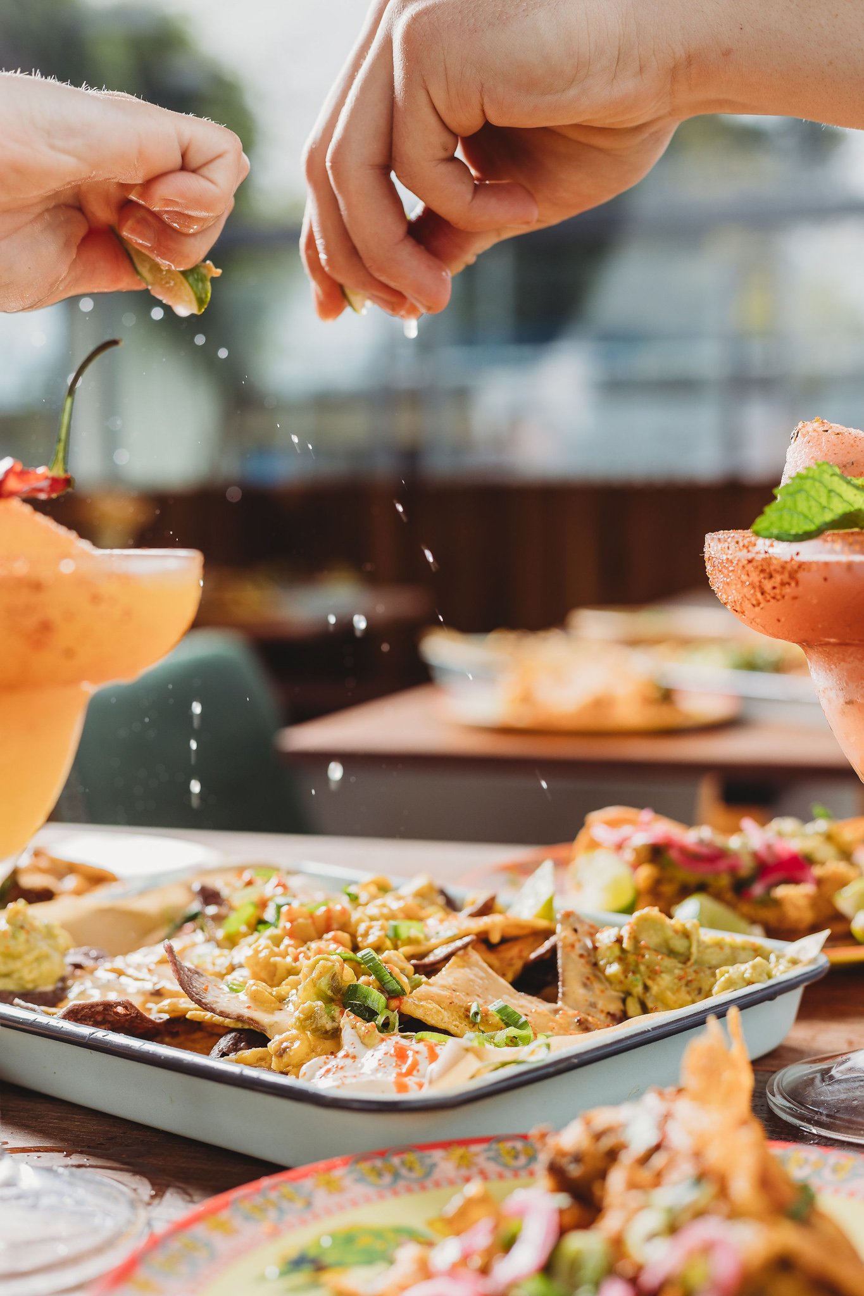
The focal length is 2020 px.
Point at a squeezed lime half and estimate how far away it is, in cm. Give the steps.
Pixel: (174, 281)
Endpoints: (118, 236), (209, 299)
Apparent size = sqrt((209 - 118)^2 + (299 - 236)^2) = 111 px
True size: about 4.3 cm
Distance from the camera = focal length * true size / apparent size = 2020 * 4.3 / 111 = 78.3 cm
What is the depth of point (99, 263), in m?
0.803
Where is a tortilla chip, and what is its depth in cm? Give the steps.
Pixel: (483, 993)
Endpoints: (408, 995), (597, 1024)
Apparent size = sqrt((597 - 408)^2 + (1024 - 995)^2) = 191 px
True size: about 6.9 cm
Distance from the camera = focal length * true size / apparent size = 2020 * 6.9 / 191 = 73.0 cm
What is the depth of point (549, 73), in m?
0.797
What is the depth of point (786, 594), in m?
0.714
